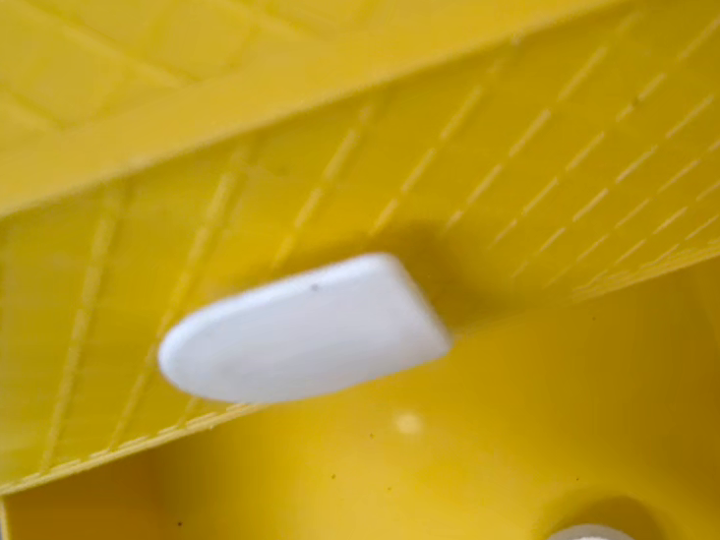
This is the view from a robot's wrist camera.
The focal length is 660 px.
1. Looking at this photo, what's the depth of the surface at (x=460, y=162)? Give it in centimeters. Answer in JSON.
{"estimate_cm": 8.2}
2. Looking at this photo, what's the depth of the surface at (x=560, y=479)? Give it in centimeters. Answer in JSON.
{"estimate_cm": 18.2}
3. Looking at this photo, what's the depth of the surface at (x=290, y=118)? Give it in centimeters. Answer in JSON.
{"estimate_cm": 7.1}
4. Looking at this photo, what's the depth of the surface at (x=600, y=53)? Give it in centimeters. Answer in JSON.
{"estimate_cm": 6.9}
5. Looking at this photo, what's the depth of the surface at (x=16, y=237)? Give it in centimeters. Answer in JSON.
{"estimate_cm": 7.9}
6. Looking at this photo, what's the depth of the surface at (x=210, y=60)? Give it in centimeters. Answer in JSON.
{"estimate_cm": 7.5}
